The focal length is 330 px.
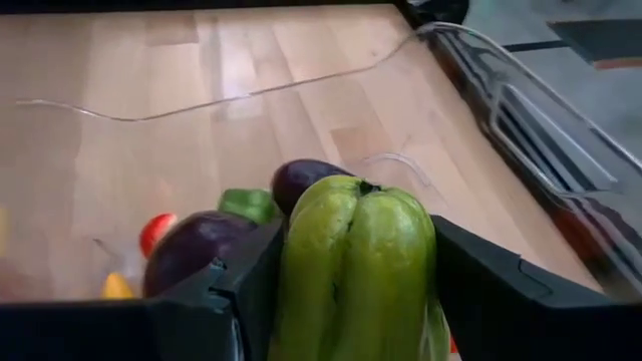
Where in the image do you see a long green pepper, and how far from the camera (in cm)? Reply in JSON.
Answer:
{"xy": [356, 265], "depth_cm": 8.2}

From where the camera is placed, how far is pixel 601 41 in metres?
2.136

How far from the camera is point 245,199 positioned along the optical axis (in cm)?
20.2

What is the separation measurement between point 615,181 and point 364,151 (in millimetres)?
217

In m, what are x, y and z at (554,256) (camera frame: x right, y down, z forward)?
(0.173, 0.055, 0.240)

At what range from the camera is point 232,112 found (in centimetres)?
27.5

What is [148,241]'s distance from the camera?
0.631 ft

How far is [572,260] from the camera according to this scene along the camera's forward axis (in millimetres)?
239

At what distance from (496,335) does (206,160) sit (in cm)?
22.0

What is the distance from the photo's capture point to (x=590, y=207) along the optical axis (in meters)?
0.254

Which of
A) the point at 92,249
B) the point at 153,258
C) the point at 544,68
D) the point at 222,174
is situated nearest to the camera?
the point at 153,258

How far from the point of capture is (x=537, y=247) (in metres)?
0.242

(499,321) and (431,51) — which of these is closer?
(499,321)

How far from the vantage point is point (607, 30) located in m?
2.234

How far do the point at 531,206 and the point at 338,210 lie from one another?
0.241 meters

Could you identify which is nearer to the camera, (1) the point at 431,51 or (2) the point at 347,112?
(2) the point at 347,112

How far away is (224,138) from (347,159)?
0.327 ft

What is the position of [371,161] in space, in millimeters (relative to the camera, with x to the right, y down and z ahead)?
(42, -16, 266)
